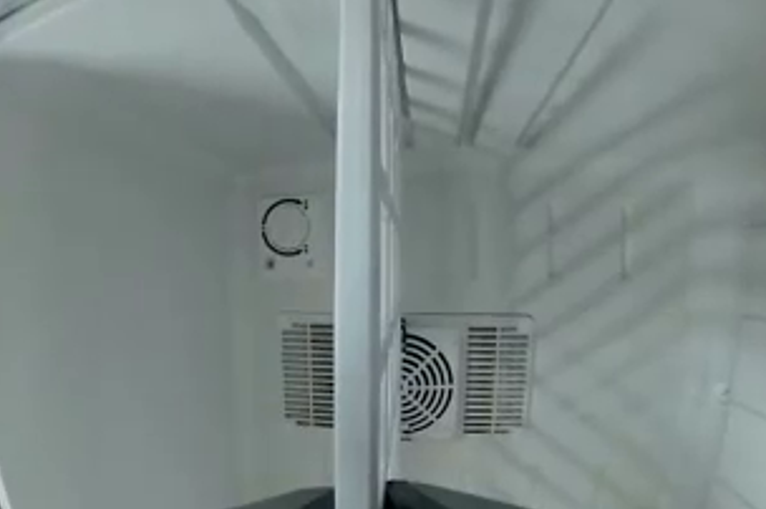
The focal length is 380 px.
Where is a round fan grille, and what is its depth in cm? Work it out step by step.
Location: (427, 374)
Endpoints: (427, 341), (427, 427)
Span in the image = 427 − 341 = 86 px
Real span ≈ 6.9 cm
Distance from the camera = focal length × real span ÷ span in the image = 380 × 6.9 ÷ 86 = 30.5 cm
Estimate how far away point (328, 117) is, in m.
0.21
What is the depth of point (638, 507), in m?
0.27
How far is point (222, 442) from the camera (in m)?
0.29
